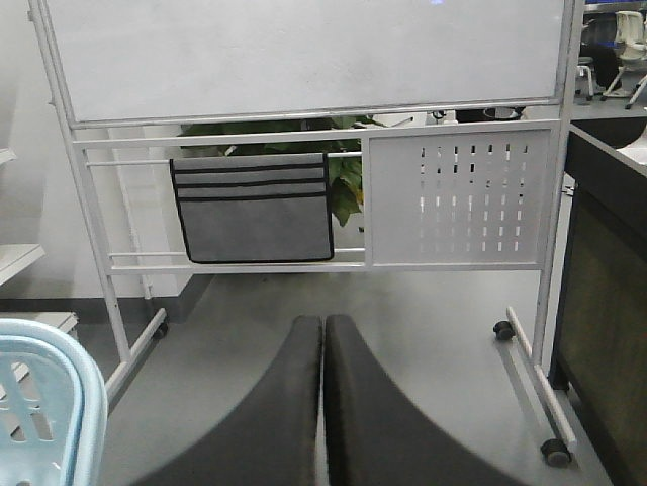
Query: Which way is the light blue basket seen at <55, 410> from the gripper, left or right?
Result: Left.
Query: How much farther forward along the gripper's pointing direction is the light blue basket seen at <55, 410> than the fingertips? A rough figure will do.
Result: Roughly 13 cm.
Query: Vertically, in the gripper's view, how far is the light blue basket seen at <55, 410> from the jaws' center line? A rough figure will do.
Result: Down: 13 cm.
